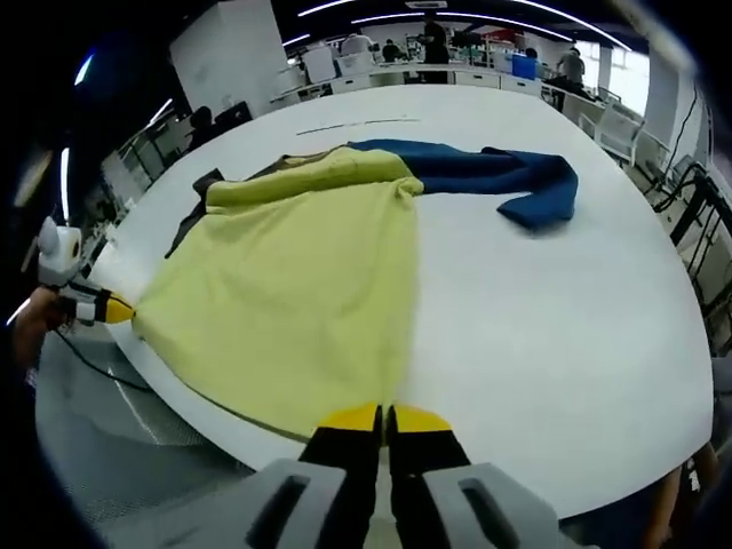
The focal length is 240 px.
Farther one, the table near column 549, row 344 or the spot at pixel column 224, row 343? the spot at pixel column 224, row 343
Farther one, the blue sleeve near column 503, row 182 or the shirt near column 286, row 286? the blue sleeve
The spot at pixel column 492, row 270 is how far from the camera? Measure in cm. about 17 centimeters
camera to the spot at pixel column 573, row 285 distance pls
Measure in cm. about 15 centimeters
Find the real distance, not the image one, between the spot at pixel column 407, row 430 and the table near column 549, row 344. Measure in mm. about 115 millimeters
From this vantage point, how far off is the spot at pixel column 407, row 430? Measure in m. about 0.08 meters
